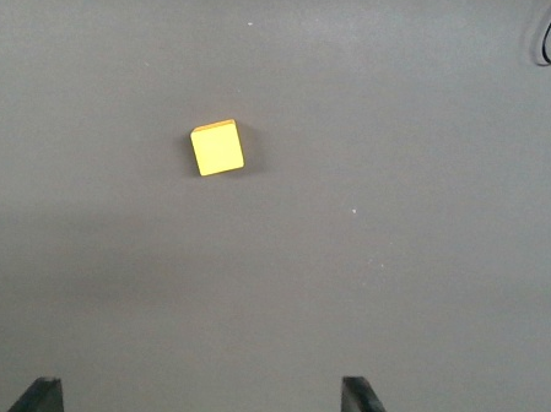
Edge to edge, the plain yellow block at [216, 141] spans 5 cm.
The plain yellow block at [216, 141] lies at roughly 52 cm from the camera.
